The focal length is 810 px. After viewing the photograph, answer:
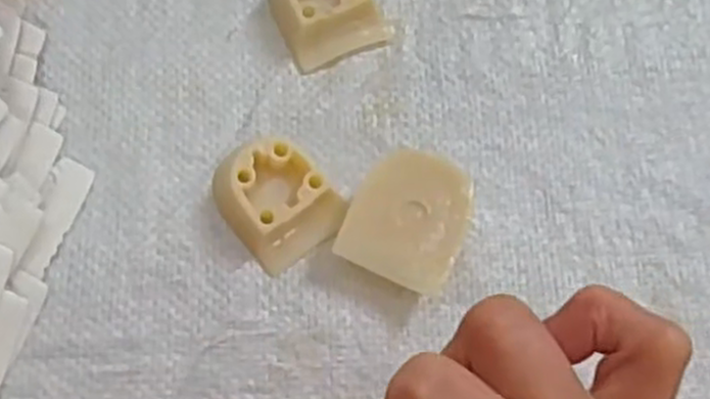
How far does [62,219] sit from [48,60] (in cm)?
6.4

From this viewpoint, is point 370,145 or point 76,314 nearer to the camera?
point 76,314

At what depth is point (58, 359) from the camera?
0.26 m

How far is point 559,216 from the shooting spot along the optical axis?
306 millimetres

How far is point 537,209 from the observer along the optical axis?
30.6 cm

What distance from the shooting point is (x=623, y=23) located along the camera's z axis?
334mm

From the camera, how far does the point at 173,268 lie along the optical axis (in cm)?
28.1

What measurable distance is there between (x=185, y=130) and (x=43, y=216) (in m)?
0.06

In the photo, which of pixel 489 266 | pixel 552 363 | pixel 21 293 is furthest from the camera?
pixel 489 266

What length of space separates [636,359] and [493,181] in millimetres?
131

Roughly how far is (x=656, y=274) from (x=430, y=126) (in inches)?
3.80

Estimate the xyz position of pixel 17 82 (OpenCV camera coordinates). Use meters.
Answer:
(-0.123, -0.043, 0.286)

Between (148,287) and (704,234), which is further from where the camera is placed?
(704,234)

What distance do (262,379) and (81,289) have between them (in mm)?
70

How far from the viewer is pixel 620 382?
186 mm

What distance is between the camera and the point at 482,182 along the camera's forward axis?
1.008 feet

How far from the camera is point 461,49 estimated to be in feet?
1.06

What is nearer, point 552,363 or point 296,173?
point 552,363

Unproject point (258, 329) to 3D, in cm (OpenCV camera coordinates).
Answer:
(-3.3, 4.5, 27.7)

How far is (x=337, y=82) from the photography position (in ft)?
1.02

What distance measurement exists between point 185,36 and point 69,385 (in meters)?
0.14

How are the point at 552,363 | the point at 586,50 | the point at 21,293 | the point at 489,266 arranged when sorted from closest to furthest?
the point at 552,363, the point at 21,293, the point at 489,266, the point at 586,50

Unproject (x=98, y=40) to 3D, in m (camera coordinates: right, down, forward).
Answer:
(-0.099, -0.061, 0.304)
